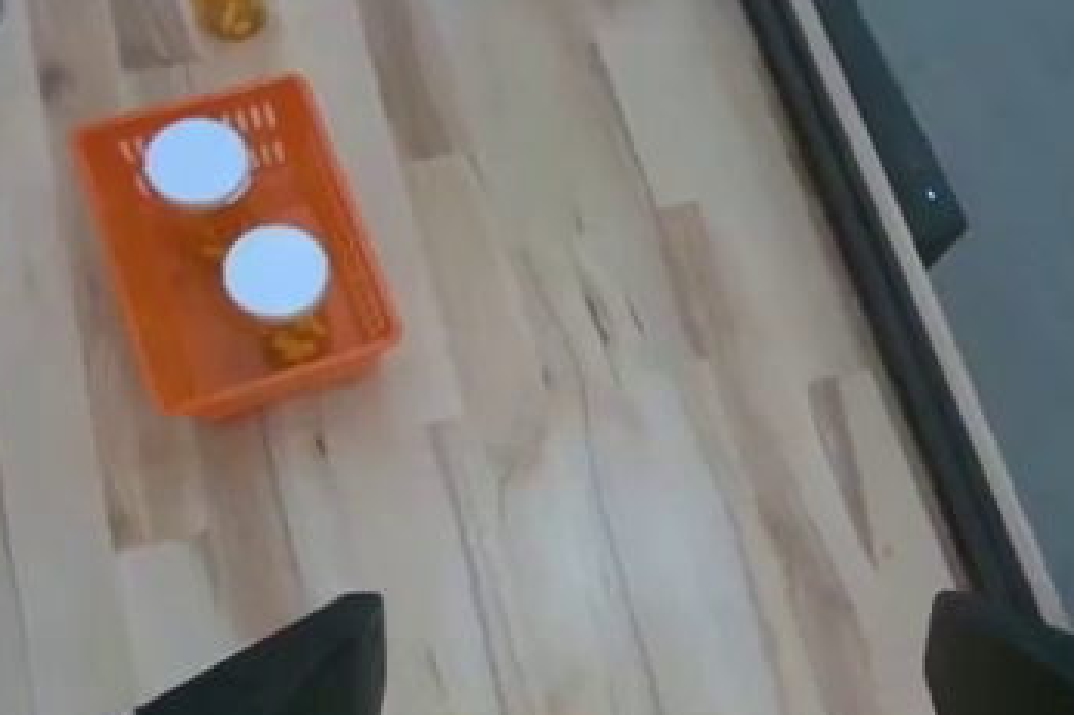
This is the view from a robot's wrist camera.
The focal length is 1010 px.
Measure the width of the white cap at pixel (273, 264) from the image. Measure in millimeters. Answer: ~45 mm.
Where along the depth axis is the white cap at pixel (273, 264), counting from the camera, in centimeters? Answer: ~44.2 cm.
